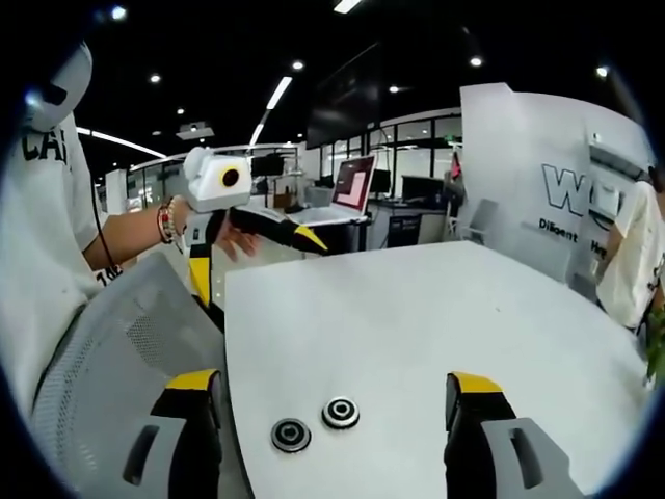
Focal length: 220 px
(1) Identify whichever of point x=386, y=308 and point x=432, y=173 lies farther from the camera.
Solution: Point x=432, y=173.
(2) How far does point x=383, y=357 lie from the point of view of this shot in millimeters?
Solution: 323 mm.
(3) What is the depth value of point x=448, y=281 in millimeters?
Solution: 583 mm.
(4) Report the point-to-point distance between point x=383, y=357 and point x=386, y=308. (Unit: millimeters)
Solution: 146 mm.
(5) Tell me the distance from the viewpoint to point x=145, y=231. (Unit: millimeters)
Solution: 238 mm.
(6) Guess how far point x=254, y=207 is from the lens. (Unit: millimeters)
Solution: 264 mm.
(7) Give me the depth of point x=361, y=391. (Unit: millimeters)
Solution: 262 mm.
